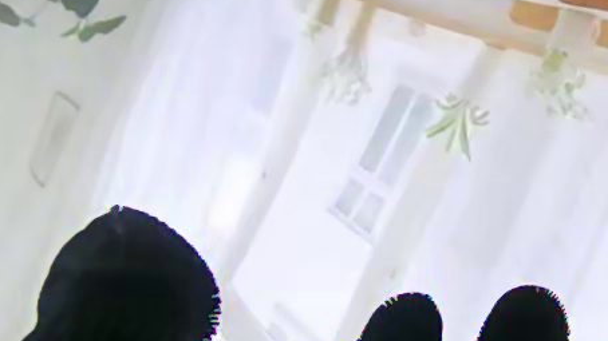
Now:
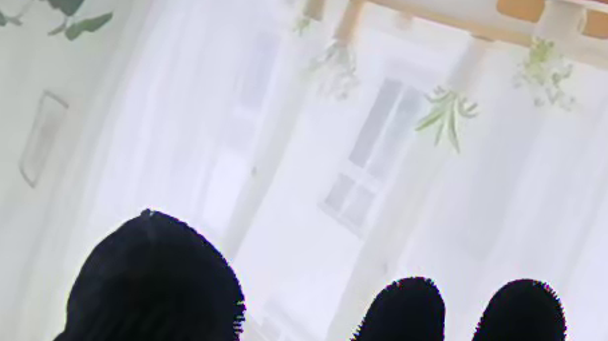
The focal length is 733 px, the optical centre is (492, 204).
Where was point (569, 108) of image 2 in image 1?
[581, 118]
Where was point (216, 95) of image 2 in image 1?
[227, 99]
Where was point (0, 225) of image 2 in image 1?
[9, 224]
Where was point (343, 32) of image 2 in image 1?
[355, 38]
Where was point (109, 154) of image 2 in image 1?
[119, 155]
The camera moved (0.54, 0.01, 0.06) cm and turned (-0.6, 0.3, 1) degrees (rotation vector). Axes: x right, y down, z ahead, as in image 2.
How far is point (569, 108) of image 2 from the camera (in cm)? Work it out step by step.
In image 1: (581, 118)
Lens distortion: small
Corrected for the turn = (581, 118) rotated by (0.6, -0.3, -1) degrees = (576, 109)
Shift in x = 576 - 569 = 7 px, too small to triangulate
Depth ≈ 58.7 cm
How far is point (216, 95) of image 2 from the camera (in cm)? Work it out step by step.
In image 1: (227, 99)
Lens distortion: small
Corrected for the turn = (227, 99) rotated by (0.6, -0.3, -1) degrees = (220, 96)
Shift in x = 220 - 216 = 4 px, too small to triangulate
Depth ≈ 90.6 cm
